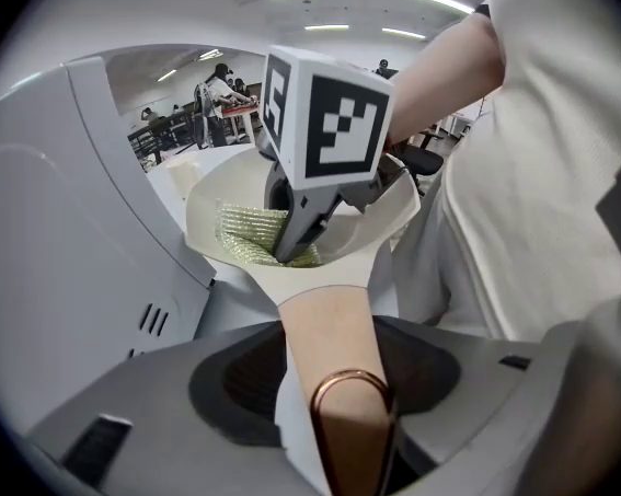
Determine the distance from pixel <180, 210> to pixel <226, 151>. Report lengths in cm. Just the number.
35.9
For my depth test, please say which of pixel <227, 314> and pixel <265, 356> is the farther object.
pixel <227, 314>
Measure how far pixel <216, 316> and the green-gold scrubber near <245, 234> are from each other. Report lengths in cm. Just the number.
10.7
